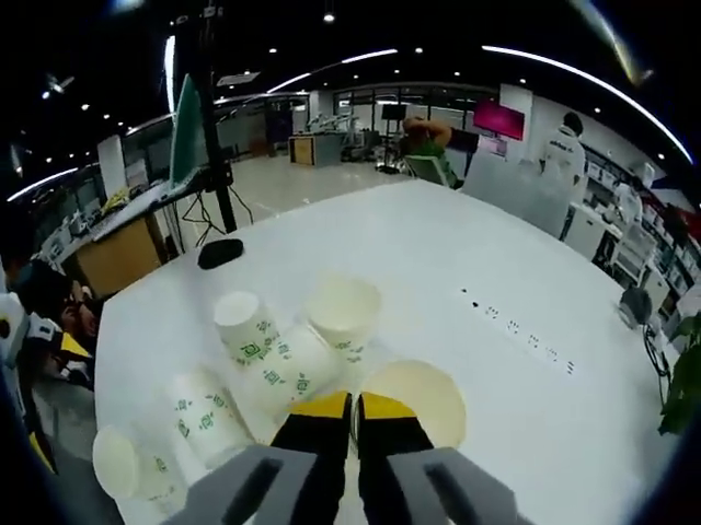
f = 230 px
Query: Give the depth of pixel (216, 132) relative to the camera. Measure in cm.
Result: I'd estimate 41.4 cm.
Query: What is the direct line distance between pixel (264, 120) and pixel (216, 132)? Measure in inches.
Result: Looks like 236.0 in.
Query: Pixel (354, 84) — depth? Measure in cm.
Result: It's about 430.8 cm away.
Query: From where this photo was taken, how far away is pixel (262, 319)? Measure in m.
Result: Roughly 0.208 m from the viewpoint.
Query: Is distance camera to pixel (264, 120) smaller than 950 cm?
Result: Yes
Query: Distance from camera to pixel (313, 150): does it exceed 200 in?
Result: No
